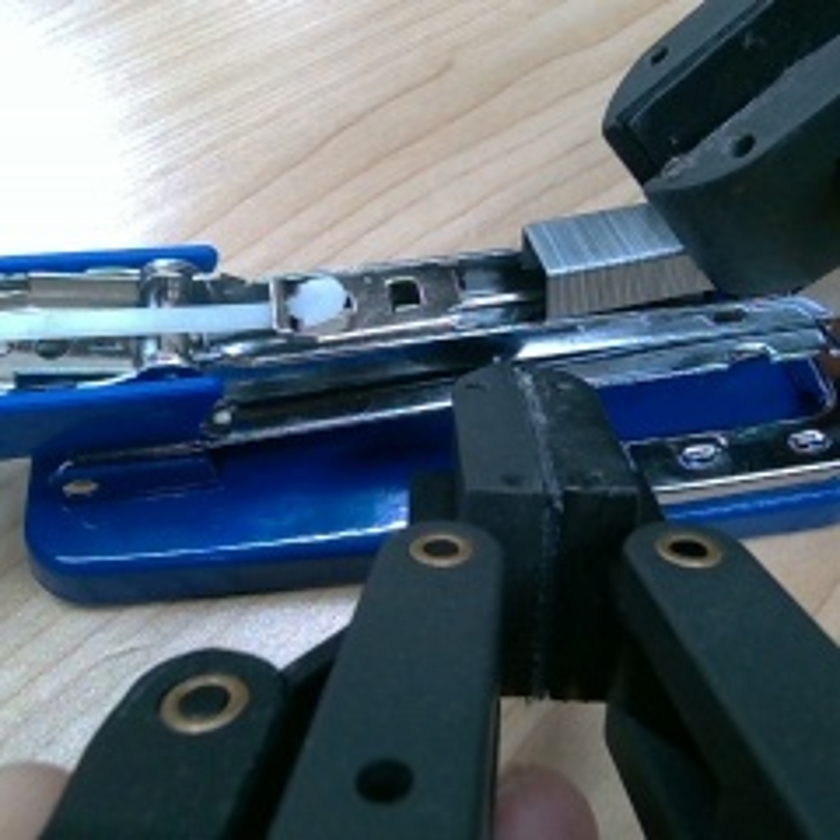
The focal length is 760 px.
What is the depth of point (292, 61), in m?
0.189
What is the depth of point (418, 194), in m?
0.165
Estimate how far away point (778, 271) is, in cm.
9.8
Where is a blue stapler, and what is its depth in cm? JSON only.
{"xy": [134, 341], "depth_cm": 9.7}
